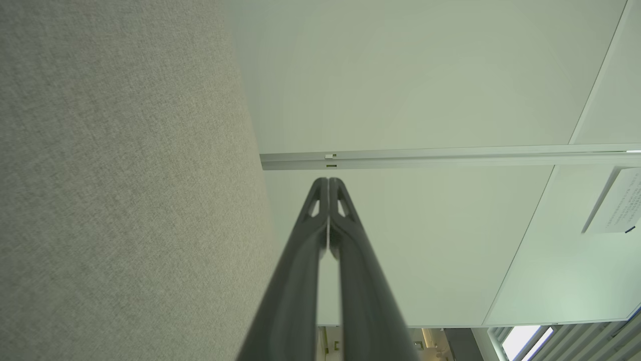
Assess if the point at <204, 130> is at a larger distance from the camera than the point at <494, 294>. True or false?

False

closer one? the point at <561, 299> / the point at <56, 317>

point at <56, 317>

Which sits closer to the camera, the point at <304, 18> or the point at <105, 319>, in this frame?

point at <105, 319>

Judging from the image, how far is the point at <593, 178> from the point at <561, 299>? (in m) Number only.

0.599

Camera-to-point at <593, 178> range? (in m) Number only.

0.712

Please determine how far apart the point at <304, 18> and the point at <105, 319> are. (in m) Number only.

0.667

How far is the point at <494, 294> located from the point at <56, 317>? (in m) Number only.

1.332

